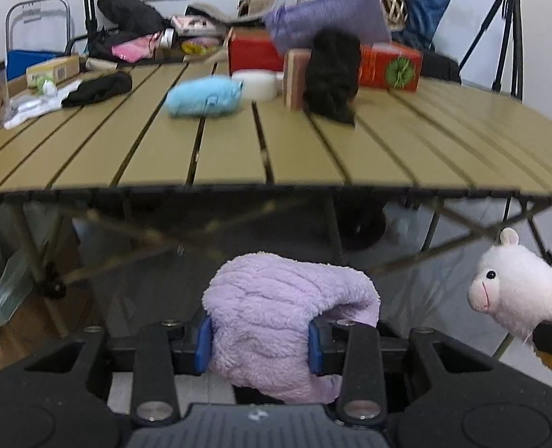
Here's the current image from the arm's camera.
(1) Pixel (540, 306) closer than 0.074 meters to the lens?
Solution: No.
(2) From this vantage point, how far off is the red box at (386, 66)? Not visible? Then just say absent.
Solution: About 0.540 meters.
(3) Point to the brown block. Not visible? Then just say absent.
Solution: (295, 79)
